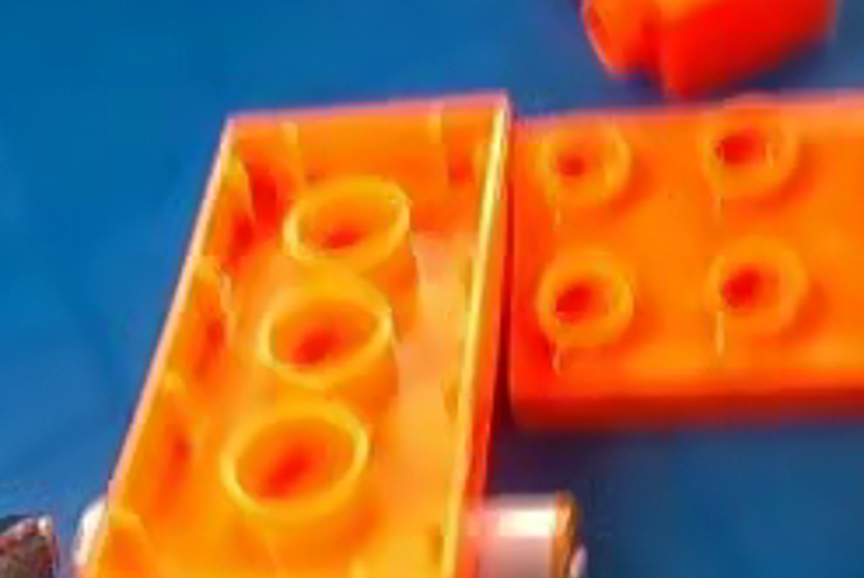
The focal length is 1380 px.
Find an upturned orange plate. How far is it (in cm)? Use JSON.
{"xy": [295, 394], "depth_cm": 13.1}
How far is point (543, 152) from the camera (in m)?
0.143
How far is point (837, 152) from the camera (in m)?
0.138
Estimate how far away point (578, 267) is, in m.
0.138
